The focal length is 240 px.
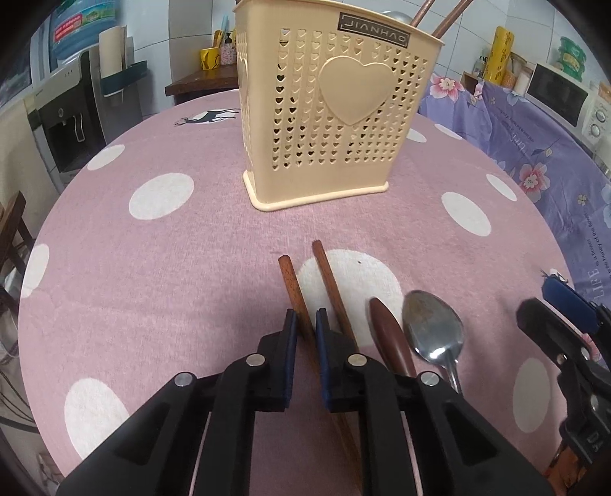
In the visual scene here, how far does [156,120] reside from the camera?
304 mm

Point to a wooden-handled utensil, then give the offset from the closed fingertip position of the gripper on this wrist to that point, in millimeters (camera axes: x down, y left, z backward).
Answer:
[390,336], offset (9, -46, 13)

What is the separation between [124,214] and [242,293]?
0.483 feet

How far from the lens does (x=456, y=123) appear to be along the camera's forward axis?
0.564 metres

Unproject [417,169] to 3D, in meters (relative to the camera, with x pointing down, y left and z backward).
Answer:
(-0.108, -0.140, -0.256)

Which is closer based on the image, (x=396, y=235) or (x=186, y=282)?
(x=186, y=282)

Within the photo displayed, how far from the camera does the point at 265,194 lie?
6.75 inches

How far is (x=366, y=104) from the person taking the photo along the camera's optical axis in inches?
5.12

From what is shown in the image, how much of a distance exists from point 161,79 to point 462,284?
99.8cm

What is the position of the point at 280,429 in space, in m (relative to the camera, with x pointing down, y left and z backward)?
(0.087, 0.013, -0.093)

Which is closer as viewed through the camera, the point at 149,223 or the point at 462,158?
the point at 149,223

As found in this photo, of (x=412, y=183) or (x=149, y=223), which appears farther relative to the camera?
(x=412, y=183)

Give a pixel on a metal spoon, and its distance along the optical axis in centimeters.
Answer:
[434, 328], 12.3 centimeters

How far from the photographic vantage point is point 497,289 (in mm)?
157

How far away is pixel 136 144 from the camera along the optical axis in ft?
0.826

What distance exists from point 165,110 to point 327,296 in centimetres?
46.9

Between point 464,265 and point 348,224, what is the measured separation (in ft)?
0.362

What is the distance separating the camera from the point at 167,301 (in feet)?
0.418

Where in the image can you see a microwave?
[565, 99]

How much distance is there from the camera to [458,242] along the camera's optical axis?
7.30 inches

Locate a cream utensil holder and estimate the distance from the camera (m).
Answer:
(328, 115), 0.131 m
